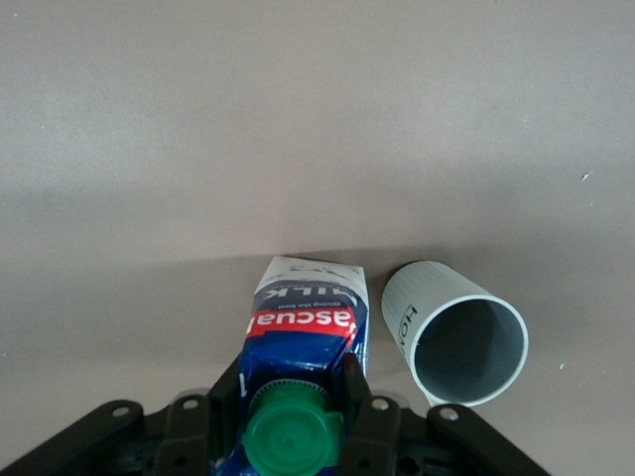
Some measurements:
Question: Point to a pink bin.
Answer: I don't see a pink bin.

